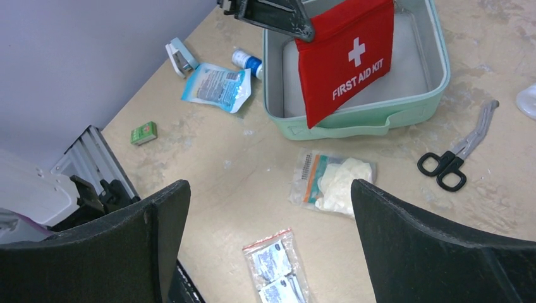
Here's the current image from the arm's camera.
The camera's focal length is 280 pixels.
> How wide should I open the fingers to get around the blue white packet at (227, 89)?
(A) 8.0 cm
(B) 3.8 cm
(A)
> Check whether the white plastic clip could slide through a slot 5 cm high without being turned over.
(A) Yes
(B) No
(A)
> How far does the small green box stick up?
1.8 cm.
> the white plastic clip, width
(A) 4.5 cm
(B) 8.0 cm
(A)
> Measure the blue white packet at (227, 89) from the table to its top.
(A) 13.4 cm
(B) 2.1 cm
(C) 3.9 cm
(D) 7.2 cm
(B)
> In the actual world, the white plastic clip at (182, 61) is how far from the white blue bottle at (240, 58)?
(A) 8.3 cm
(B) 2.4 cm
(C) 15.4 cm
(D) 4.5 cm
(C)
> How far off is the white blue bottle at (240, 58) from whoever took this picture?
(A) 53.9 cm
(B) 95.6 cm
(A)
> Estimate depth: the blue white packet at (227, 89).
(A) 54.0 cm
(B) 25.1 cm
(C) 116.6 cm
(A)
